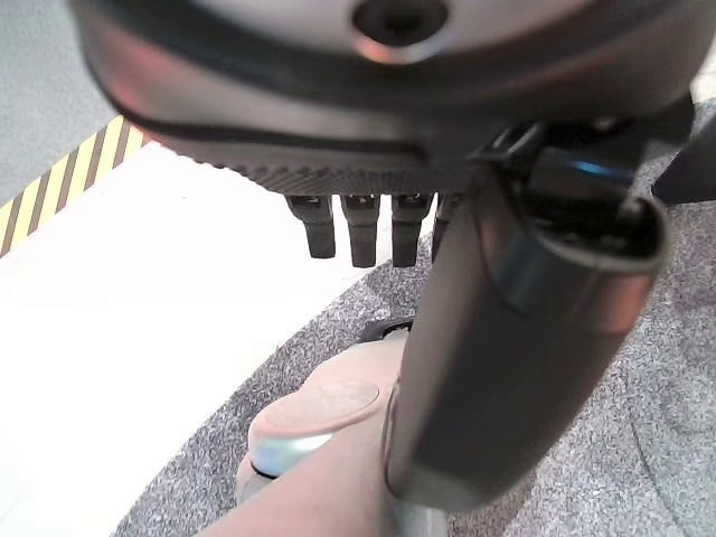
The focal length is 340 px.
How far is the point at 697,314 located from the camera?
0.47 metres

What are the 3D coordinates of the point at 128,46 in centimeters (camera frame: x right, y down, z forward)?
(-3.3, -3.1, 4.4)

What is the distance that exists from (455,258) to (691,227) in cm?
60.5

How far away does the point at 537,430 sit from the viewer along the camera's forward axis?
0.218 feet

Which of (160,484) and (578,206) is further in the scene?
(160,484)

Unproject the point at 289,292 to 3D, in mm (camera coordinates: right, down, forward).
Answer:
(-127, 16, 497)

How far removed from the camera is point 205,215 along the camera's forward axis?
0.52 metres

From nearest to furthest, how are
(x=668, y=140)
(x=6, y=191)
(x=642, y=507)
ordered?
(x=668, y=140), (x=642, y=507), (x=6, y=191)

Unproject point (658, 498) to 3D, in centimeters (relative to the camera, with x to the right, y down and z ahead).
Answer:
(37.3, 28.6, 44.1)

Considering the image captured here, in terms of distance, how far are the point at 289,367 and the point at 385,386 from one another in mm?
300

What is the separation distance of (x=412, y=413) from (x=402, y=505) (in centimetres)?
4.2

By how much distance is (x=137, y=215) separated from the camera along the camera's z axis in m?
0.53

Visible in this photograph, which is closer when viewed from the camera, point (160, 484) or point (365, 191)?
point (365, 191)

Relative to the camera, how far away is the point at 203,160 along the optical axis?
0.07m

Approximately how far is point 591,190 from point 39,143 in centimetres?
82.9

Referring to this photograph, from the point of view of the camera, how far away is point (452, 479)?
0.08 m

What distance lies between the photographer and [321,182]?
3.22 inches

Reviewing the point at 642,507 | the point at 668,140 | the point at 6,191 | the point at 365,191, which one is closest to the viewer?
the point at 668,140

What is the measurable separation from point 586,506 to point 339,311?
0.42 m

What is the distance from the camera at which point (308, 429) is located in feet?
0.62

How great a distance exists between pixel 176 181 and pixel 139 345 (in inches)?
10.01

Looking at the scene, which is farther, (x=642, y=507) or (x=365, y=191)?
(x=642, y=507)

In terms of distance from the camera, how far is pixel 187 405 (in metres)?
0.48
